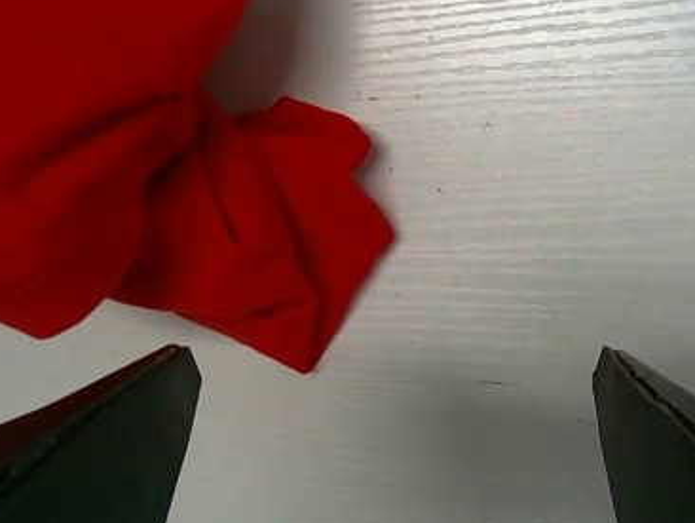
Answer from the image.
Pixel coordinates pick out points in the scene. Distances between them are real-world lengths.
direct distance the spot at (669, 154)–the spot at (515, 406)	9.0 centimetres
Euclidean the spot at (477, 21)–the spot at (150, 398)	14.9 centimetres
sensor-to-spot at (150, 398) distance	12.9 centimetres
